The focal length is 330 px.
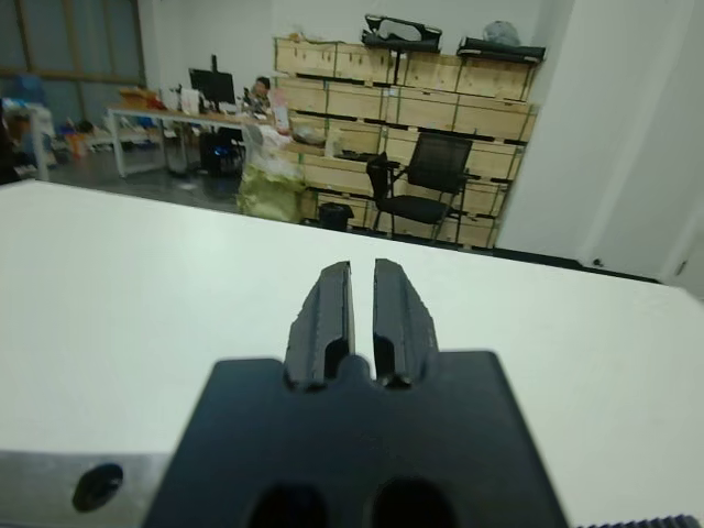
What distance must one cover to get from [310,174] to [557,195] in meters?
1.790

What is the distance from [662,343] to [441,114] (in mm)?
2358

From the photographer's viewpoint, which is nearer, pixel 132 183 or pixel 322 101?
pixel 322 101

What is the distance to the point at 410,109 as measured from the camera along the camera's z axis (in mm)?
2410

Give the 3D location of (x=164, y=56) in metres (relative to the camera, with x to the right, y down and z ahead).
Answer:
(-2.259, -2.556, 3.644)

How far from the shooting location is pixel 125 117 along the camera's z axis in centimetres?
358.7

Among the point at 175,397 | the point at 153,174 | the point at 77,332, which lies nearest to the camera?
the point at 175,397

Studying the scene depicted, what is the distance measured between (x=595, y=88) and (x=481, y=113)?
2.245ft

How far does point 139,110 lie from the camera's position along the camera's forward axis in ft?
9.245

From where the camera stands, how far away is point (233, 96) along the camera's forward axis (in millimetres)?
3420

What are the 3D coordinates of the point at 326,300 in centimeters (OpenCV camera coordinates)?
(-1.0, 0.5, 8.8)

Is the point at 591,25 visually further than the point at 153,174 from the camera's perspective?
No

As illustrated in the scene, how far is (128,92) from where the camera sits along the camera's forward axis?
2.899m

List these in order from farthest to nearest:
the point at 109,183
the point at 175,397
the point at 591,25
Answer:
the point at 109,183 → the point at 591,25 → the point at 175,397

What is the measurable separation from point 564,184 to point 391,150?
1.255 meters

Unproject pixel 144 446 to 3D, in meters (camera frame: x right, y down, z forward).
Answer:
(-0.151, 0.113, 0.224)

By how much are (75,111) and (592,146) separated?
493.1 cm

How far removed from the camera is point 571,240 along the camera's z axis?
234.8cm

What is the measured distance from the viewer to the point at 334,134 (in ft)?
8.746

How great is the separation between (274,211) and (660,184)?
2541mm

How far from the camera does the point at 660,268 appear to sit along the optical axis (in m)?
2.228

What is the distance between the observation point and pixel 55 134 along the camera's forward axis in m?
3.294
